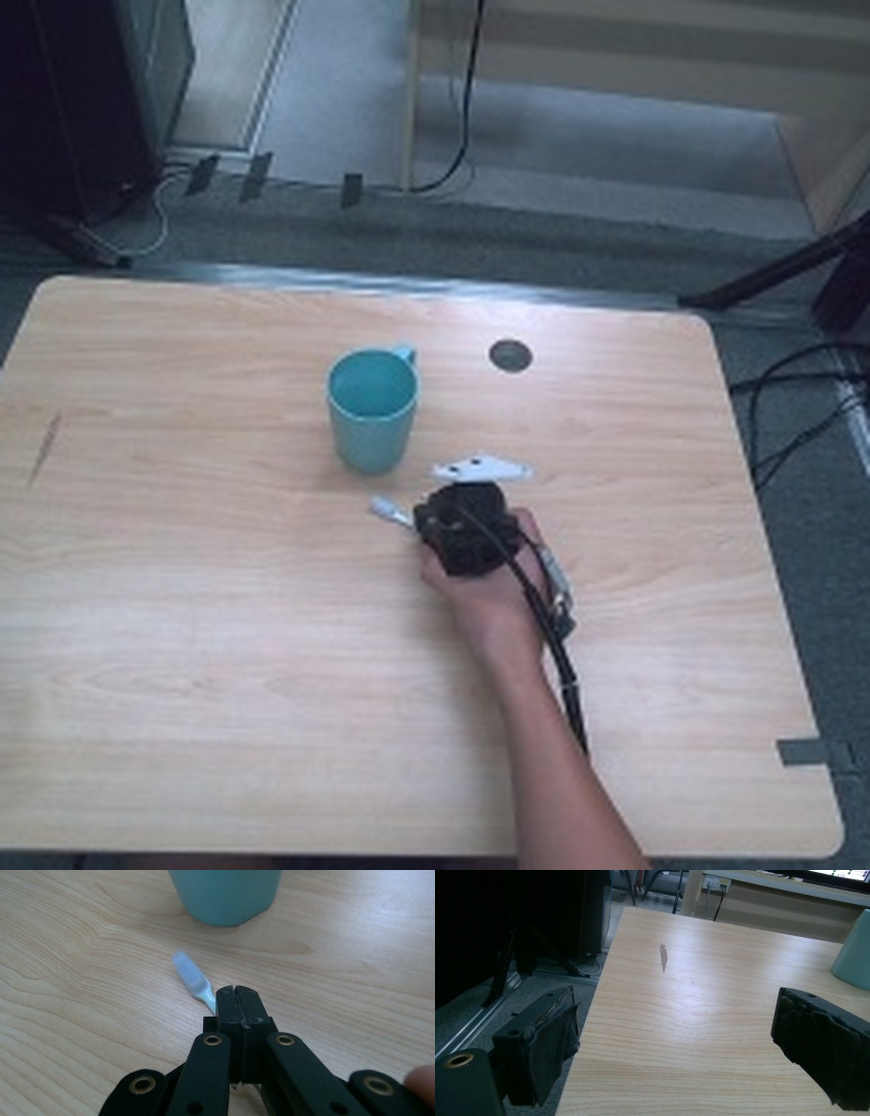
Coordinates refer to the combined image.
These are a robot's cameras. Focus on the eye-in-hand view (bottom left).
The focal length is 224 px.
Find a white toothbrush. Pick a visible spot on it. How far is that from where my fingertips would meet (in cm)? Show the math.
Where the fingertips would meet: pixel (235, 1005), depth ~ 11.2 cm
White toothbrush: pixel (193, 981), depth ~ 13.2 cm
Forward = object depth - fingertip depth = 13.2 - 11.2 = 2.0 cm
Right of the fingertips ~ -2.3 cm
Down from the fingertips ~ -1.3 cm
Distance = sqrt(forward**2 + right**2 + down**2) = sqrt(2.0**2 + (-2.3)**2 + (-1.3)**2) = 3.3 cm
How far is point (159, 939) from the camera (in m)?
0.16
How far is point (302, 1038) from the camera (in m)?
0.11
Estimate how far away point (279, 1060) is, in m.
0.06
